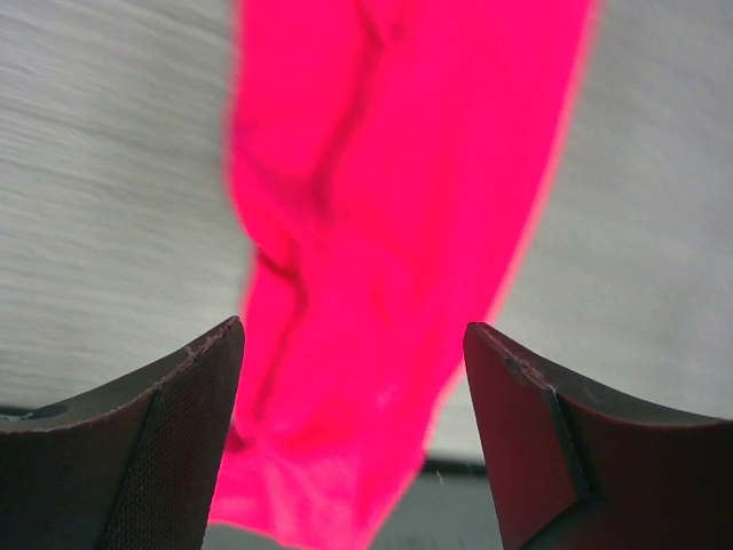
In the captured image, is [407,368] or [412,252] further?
[407,368]

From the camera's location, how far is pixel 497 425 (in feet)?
0.381

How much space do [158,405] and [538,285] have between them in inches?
11.03

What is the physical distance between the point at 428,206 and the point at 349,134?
6.1cm

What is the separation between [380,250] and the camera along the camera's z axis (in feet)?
0.849

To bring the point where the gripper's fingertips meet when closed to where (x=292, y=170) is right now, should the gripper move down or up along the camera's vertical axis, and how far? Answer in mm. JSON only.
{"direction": "up", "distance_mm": 76}

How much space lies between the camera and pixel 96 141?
226 millimetres

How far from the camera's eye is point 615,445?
0.064m

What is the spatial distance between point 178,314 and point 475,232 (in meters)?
0.184

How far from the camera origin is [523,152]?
276 mm

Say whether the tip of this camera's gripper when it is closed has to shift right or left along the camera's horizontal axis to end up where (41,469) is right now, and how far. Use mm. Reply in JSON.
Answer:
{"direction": "left", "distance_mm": 36}

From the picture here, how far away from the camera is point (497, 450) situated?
11.6 cm

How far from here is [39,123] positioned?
0.714 ft

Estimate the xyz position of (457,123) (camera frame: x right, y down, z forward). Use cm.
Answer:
(5.1, -8.8, 25.5)

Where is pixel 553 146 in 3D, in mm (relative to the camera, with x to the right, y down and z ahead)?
(120, -85, 288)

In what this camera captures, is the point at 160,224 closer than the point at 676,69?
Yes

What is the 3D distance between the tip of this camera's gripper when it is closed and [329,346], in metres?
0.119

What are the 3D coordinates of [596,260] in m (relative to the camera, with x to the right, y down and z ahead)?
(0.164, -0.012, 0.322)

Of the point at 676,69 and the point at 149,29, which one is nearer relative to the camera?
the point at 149,29

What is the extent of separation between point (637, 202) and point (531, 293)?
3.96 inches

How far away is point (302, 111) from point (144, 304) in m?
0.139

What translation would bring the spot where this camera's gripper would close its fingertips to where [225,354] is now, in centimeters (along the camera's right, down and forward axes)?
(-3.7, 0.4, -2.2)

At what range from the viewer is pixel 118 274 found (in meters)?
0.245

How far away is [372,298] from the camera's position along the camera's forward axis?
266mm

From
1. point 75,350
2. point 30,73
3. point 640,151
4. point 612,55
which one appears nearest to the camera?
point 30,73

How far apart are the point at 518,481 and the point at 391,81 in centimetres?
20.5

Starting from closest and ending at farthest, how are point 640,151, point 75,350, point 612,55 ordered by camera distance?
point 75,350, point 612,55, point 640,151
